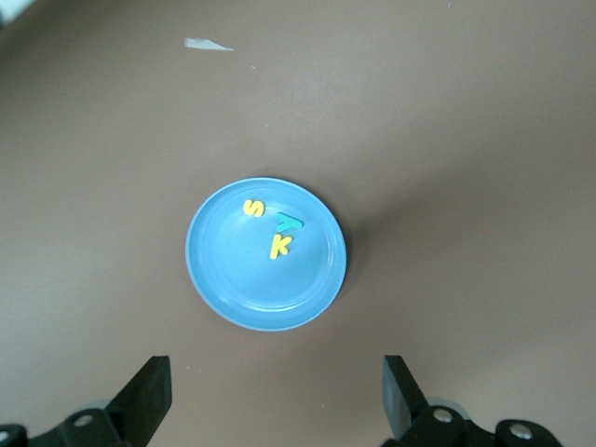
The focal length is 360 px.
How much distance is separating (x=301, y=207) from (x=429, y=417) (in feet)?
1.118

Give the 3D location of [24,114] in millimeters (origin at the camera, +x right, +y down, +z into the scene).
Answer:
(-344, -141, 446)

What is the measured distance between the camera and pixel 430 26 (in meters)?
0.382

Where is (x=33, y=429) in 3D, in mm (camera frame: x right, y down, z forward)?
(-423, 320, 568)

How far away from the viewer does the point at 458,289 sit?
1.473 feet

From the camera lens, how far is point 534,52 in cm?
37.9

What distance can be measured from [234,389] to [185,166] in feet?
1.050

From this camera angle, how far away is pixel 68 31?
1.365 ft

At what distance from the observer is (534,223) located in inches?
16.59

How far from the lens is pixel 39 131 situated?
1.473ft

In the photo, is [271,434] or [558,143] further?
[271,434]

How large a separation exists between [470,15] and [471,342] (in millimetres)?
384

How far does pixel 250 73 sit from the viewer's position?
0.410 metres

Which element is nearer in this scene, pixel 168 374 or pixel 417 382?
pixel 168 374

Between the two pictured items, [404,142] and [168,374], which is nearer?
[168,374]

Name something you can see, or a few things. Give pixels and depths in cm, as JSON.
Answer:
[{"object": "blue plate", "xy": [234, 271], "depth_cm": 46.4}, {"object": "small pale scrap", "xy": [208, 44], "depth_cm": 40.7}]

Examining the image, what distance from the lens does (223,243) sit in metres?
0.456

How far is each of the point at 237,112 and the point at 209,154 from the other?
6.1cm
